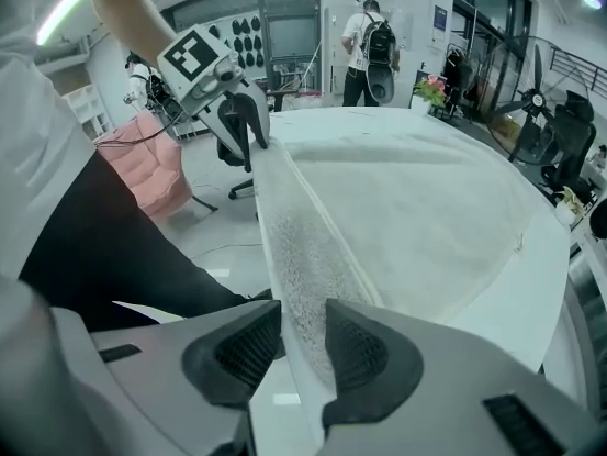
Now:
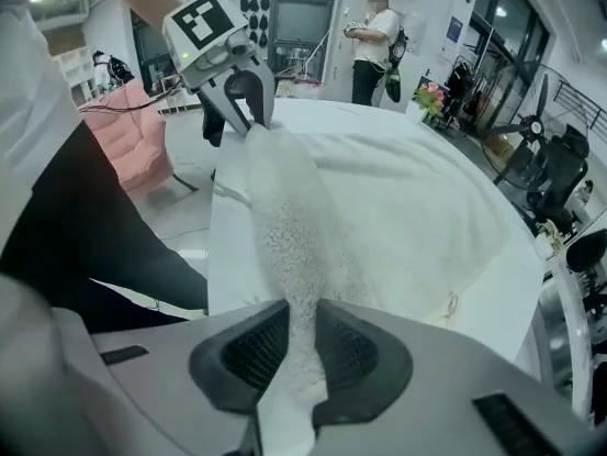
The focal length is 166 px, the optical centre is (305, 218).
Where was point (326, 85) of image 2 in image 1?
[326, 94]
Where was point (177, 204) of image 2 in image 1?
[199, 225]
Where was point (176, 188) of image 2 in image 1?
[196, 209]
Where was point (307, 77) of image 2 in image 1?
[307, 89]
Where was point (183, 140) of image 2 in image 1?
[199, 163]
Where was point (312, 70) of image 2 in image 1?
[310, 82]
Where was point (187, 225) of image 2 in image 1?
[210, 244]
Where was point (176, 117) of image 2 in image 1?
[188, 142]
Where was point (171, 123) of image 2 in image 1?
[186, 148]
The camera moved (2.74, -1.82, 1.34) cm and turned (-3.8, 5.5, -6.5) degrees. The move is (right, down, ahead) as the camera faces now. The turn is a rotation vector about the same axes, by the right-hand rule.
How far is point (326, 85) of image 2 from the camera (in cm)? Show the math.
Match in image 1: (326, 94)
Lens distortion: too large to triangulate
Depth ~ 199.8 cm
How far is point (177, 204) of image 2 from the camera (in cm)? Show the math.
Match in image 1: (199, 225)
Lens distortion: too large to triangulate
Depth ~ 102.3 cm
